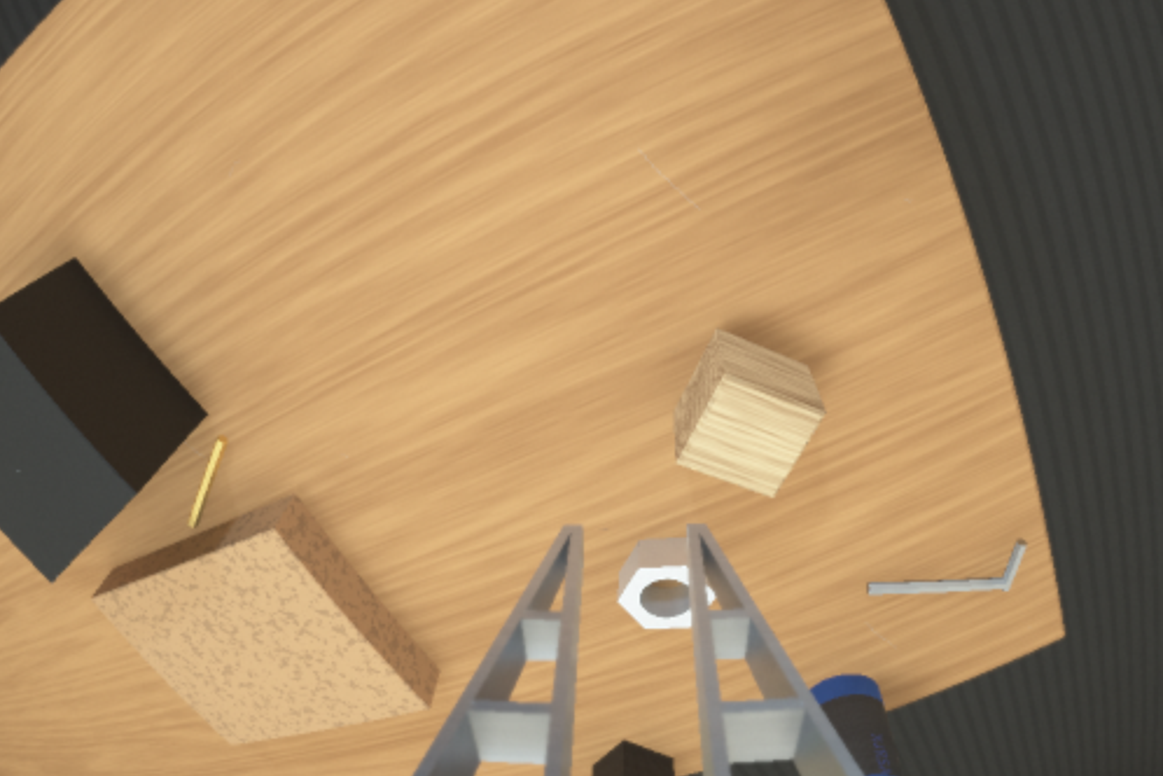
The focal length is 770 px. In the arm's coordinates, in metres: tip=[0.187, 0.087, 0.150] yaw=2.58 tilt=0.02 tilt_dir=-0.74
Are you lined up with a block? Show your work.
Block: pixel (746, 414)
Going straight down, the gripper lands at: (642, 257)
Error right in the image ≈ 0.037 m
Error up in the image ≈ -0.044 m
Image right, in the arm's axes = (cos(yaw), sin(yaw)) = (cos(2.58), sin(2.58)) = (-0.846, 0.533)
Image up, in the arm's axes = (-sin(yaw), cos(yaw)) = (-0.533, -0.846)
Move = error right × image right + error up × image up = 0.037 × (-0.846, 0.533) + (-0.044) × (-0.533, -0.846) = (-0.008, 0.057) m
New position = tip + move = (0.187, 0.087) + (-0.008, 0.057) = (0.179, 0.144) m
Length of the move = √((-0.008)² + 0.057²) = 0.058 m
Lined up (within 0.02 m)? 0.058 ≥ 0.02, so no
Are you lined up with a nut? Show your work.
Nut: pixel (657, 599)
Going straight down, the gripper lands at: (642, 257)
Error right in the image ≈ 0.007 m
Error up in the image ≈ -0.163 m
Image right, in the arm's axes = (cos(yaw), sin(yaw)) = (cos(2.58), sin(2.58)) = (-0.846, 0.533)
Image up, in the arm's axes = (-sin(yaw), cos(yaw)) = (-0.533, -0.846)
Move = error right × image right + error up × image up = 0.007 × (-0.846, 0.533) + (-0.163) × (-0.533, -0.846) = (0.081, 0.142) m
New position = tip + move = (0.187, 0.087) + (0.081, 0.142) = (0.268, 0.229) m
Length of the move = √(0.081² + 0.142²) = 0.163 m
Lined up (within 0.02 m)? 0.163 ≥ 0.02, so no
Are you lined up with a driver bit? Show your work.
Driver bit: pixel (209, 480)
Going straight down, the gripper lands at: (642, 257)
Error right in the image ≈ -0.210 m
Error up in the image ≈ -0.107 m
Image right, in the arm's axes = (cos(yaw), sin(yaw)) = (cos(2.58), sin(2.58)) = (-0.846, 0.533)
Image up, in the arm's axes = (-sin(yaw), cos(yaw)) = (-0.533, -0.846)
Move = error right × image right + error up × image up = -0.210 × (-0.846, 0.533) + (-0.107) × (-0.533, -0.846) = (0.235, -0.021) m
New position = tip + move = (0.187, 0.087) + (0.235, -0.021) = (0.422, 0.066) m
Length of the move = √(0.235² + (-0.021)²) = 0.236 m
Lined up (within 0.02 m)? 0.236 ≥ 0.02, so no
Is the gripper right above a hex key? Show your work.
Hex key: pixel (953, 585)
Going straight down, the gripper lands at: (642, 257)
Error right in the image ≈ 0.155 m
Error up in the image ≈ -0.166 m
Image right, in the arm's axes = (cos(yaw), sin(yaw)) = (cos(2.58), sin(2.58)) = (-0.846, 0.533)
Image up, in the arm's axes = (-sin(yaw), cos(yaw)) = (-0.533, -0.846)
Move = error right × image right + error up × image up = 0.155 × (-0.846, 0.533) + (-0.166) × (-0.533, -0.846) = (-0.043, 0.223) m
New position = tip + move = (0.187, 0.087) + (-0.043, 0.223) = (0.144, 0.310) m
Length of the move = √((-0.043)² + 0.223²) = 0.227 m
Lined up (within 0.02 m)? 0.227 ≥ 0.02, so no
